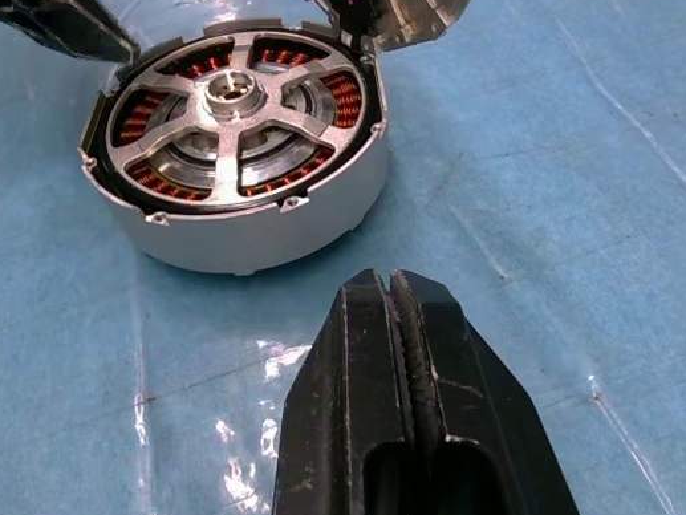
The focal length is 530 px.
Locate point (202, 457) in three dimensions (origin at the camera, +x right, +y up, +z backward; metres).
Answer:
(-0.037, -0.052, -0.138)

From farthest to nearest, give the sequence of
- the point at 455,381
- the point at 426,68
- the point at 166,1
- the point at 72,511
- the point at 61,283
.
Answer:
the point at 166,1, the point at 426,68, the point at 61,283, the point at 72,511, the point at 455,381

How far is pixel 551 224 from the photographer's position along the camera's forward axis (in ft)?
0.567

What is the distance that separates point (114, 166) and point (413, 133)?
0.357ft

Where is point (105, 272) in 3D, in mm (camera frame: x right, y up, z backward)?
(-80, -5, -175)

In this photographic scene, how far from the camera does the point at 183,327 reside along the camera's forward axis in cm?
16.1

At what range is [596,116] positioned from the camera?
20.2cm

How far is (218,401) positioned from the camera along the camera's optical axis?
5.77 inches

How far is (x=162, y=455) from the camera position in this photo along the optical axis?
13.9 cm

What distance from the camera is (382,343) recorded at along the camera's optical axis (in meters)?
0.073

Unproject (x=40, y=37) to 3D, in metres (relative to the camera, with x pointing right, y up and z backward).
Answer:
(-0.095, 0.069, -0.159)

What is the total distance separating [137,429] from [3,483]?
3.6 cm

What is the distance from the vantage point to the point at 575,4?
24.6cm

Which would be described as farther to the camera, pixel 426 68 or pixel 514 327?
pixel 426 68

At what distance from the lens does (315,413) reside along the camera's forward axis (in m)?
0.066

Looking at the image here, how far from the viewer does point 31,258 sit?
7.09 inches

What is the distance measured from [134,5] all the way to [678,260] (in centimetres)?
28.2

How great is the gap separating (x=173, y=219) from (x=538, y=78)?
0.161 meters

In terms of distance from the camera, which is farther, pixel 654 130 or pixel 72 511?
pixel 654 130

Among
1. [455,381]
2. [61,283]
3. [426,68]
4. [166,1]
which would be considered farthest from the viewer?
[166,1]

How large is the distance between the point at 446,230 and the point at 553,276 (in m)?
0.036

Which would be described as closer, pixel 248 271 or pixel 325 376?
pixel 325 376

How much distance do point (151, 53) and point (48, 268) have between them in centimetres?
8.2
